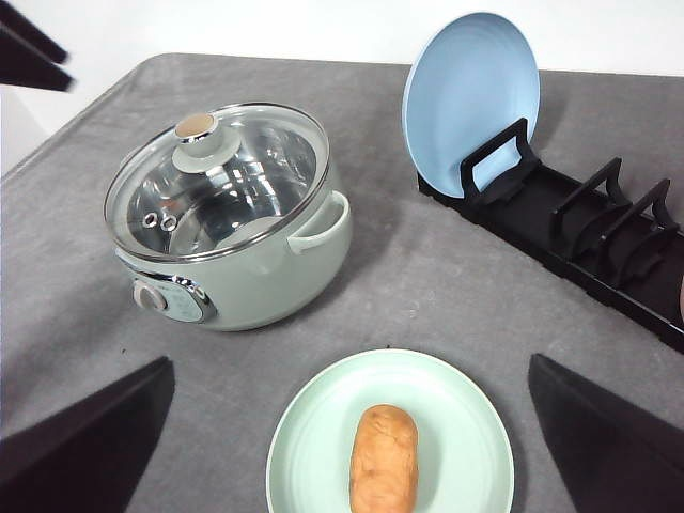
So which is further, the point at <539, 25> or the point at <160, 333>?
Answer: the point at <539, 25>
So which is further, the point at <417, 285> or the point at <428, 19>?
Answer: the point at <428, 19>
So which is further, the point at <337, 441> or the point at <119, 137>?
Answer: the point at <119, 137>
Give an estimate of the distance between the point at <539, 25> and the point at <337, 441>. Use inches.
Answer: 25.3 inches
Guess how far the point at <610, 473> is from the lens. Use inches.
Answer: 3.3 inches
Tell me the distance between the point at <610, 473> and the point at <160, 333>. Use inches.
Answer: 21.2 inches
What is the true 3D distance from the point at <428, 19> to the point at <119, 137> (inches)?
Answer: 22.2 inches
